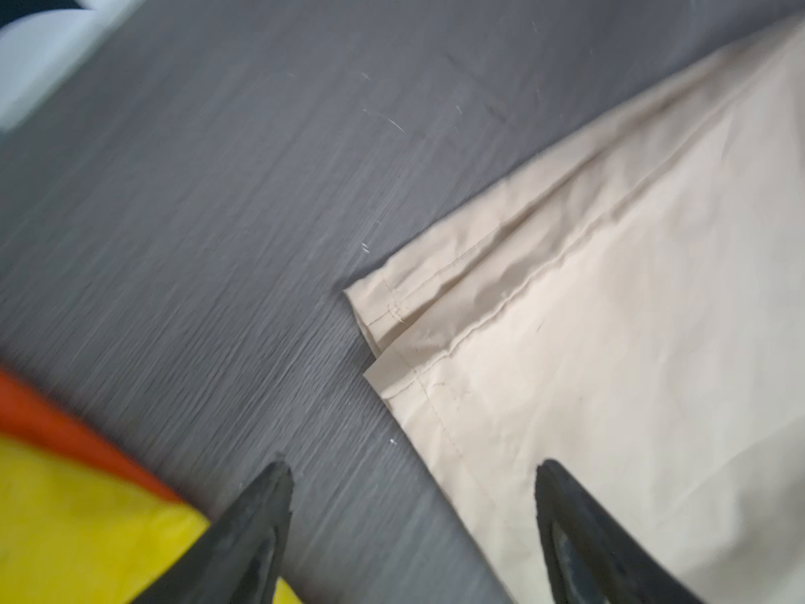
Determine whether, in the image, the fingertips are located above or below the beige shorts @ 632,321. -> In the image, the fingertips are below the beige shorts @ 632,321.
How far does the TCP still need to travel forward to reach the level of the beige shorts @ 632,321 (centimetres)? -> 13 centimetres.
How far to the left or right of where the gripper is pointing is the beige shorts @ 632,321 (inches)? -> 6 inches right, roughly.
